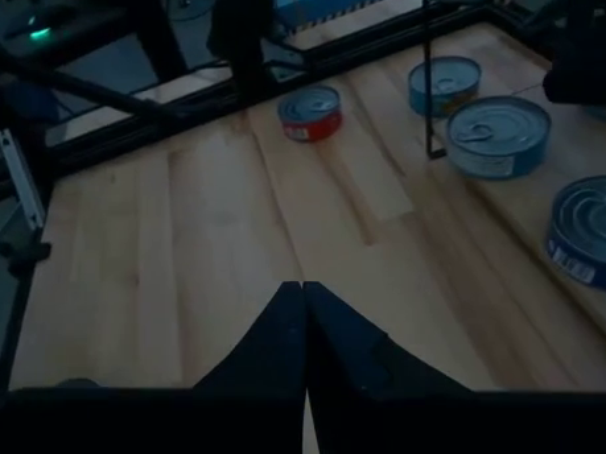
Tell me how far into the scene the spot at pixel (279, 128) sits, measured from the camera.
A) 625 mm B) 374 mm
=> A)
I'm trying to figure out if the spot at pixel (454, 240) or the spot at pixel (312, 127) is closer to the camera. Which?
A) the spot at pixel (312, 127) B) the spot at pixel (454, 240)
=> B)
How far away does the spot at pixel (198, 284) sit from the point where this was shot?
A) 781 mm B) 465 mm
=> B)
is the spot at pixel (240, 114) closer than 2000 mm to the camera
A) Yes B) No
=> A)
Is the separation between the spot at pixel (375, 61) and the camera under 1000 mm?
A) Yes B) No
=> A)
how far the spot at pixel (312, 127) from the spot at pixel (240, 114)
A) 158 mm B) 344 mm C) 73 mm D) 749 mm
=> A)
